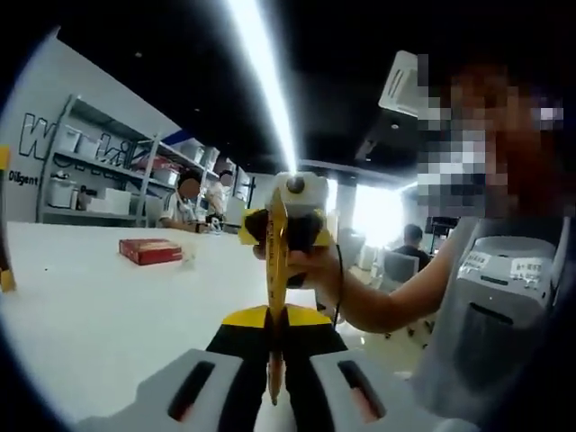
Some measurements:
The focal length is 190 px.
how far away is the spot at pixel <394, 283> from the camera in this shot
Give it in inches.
Looks like 59.1 inches.
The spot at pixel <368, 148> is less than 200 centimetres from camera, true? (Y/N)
N
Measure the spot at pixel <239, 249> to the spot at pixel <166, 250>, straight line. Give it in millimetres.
That's roughly 607 millimetres.
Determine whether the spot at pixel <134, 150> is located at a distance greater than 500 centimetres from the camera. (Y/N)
N
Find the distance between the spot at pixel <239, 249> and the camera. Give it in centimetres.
That's 116.8 centimetres.
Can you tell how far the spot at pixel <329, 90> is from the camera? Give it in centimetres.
204.7 centimetres, roughly.
